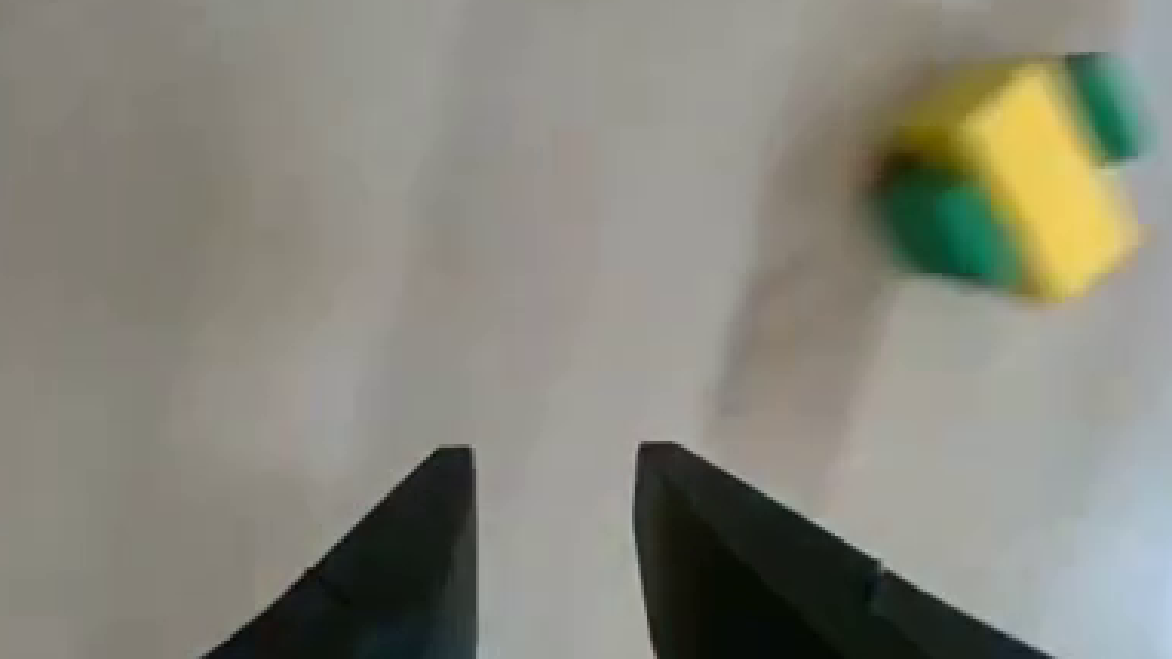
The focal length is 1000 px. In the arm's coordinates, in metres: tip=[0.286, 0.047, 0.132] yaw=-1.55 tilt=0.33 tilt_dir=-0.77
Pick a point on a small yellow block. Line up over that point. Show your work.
Small yellow block: at (992, 130)
Going straight down, the gripper lands at: (354, 340)
Gap right in the picture ≈ 0.156 m
Gap up in the picture ≈ 0.052 m
Picture right, in the arm's axes = (cos(yaw), sin(yaw)) = (cos(-1.55), sin(-1.55)) = (0.021, -1.000)
Picture up, in the arm's axes = (-sin(yaw), cos(yaw)) = (1.000, 0.021)
Move = gap right × picture right + gap up × picture up = 0.156 × (0.021, -1.000) + 0.052 × (1.000, 0.021) = (0.055, -0.155) m
Goal = tip + move = (0.286, 0.047) + (0.055, -0.155) = (0.341, -0.108) m
Distance to move = √(0.055² + (-0.155)²) = 0.164 m
Lined up to begin with (within 0.02 m)? 0.164 ≥ 0.02, so no
